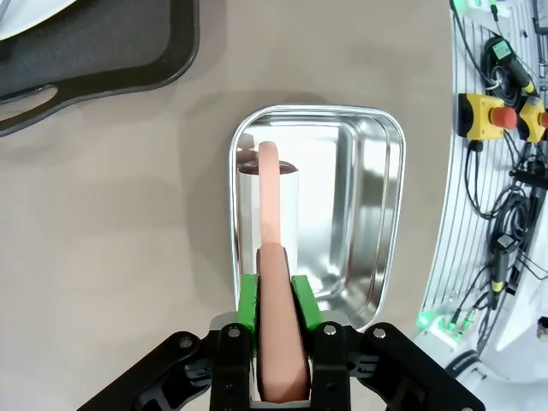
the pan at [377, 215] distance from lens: 0.248 m
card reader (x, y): not found
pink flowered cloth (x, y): not found
